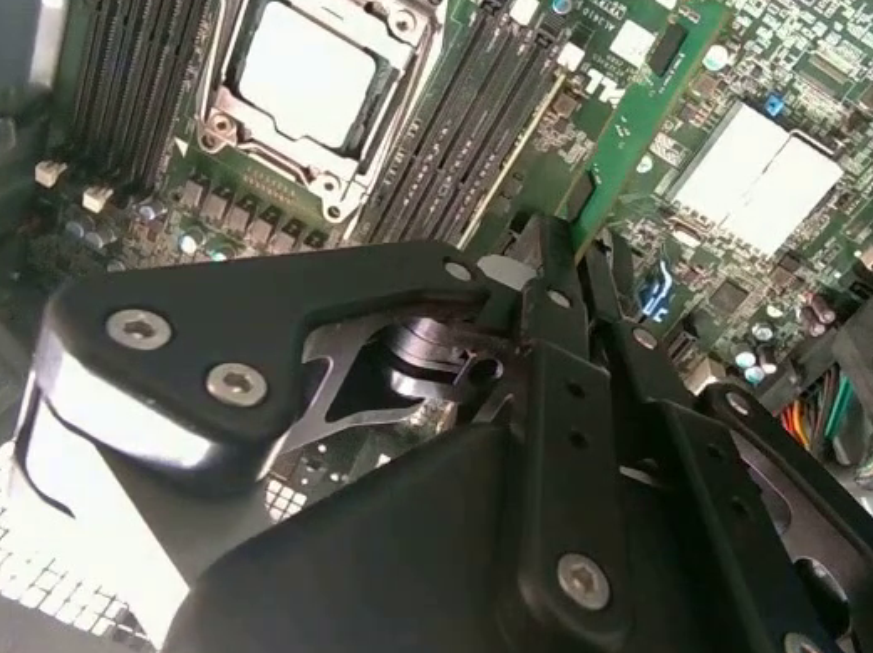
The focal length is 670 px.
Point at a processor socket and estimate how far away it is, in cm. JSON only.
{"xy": [322, 61], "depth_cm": 23.7}
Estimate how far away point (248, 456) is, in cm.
7.1
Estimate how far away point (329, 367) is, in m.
0.099
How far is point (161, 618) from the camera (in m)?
0.067
